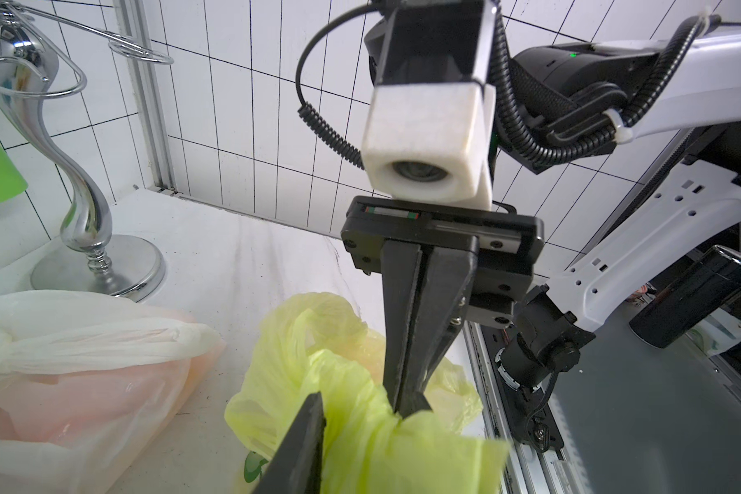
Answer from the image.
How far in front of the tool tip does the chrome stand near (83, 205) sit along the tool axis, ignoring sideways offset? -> Approximately 26.9cm
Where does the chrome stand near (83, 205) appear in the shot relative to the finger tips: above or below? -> Above
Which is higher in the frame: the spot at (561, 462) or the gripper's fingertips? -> The gripper's fingertips
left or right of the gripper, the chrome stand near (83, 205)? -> Left
